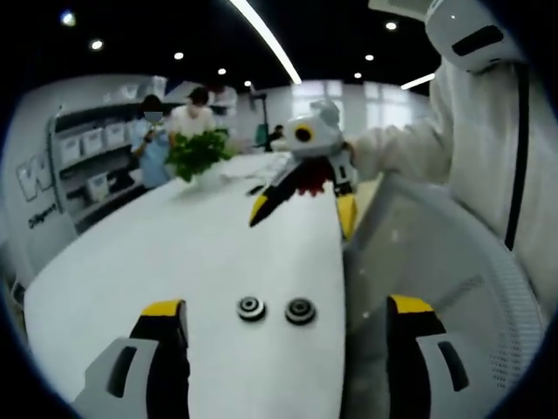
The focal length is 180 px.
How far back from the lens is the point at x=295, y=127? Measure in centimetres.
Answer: I'd say 23.2 centimetres.
